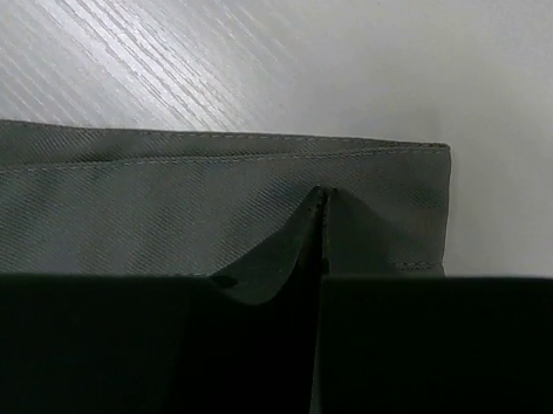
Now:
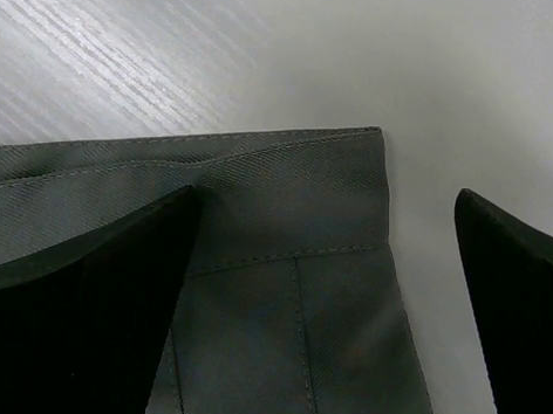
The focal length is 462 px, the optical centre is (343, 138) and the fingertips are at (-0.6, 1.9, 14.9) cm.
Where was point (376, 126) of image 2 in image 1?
[442, 143]
